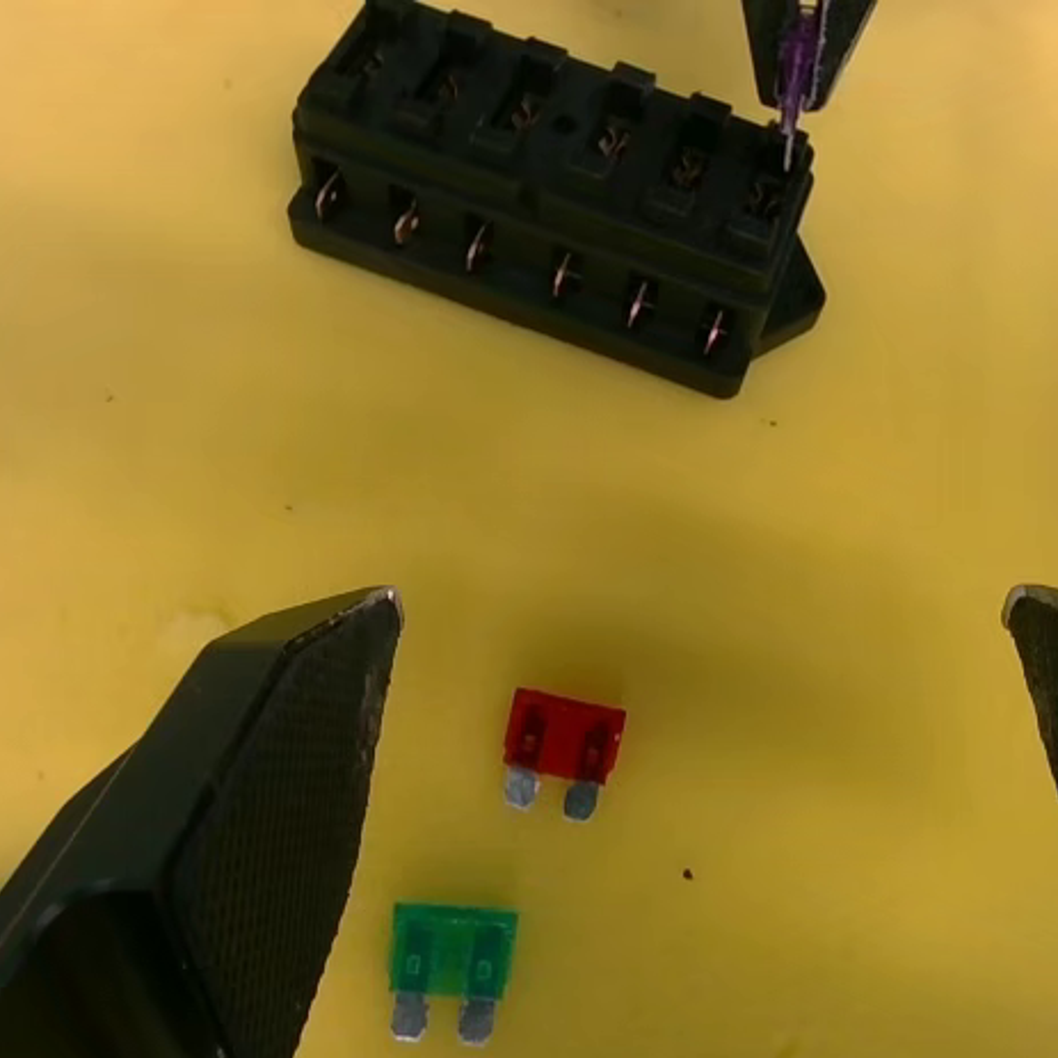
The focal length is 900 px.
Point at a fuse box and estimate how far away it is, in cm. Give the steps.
Location: (556, 193)
Edges: (293, 125), (814, 266)
Apparent size = √((814 − 293)² + (266 − 125)²) = 540 px
Actual size ≈ 10.0 cm
Depth = focal length × actual size / apparent size = 900 × 10.0 / 540 = 16.7 cm
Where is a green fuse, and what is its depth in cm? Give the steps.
Location: (455, 951)
Edges: (389, 970), (510, 977)
Apparent size = √((510 − 389)² + (977 − 970)²) = 121 px
Actual size ≈ 1.7 cm
Depth = focal length × actual size / apparent size = 900 × 1.7 / 121 = 12.6 cm
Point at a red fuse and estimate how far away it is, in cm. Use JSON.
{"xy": [565, 736], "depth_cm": 14.0}
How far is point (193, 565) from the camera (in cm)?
14.8
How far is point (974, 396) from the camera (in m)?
0.179
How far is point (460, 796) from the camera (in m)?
0.139
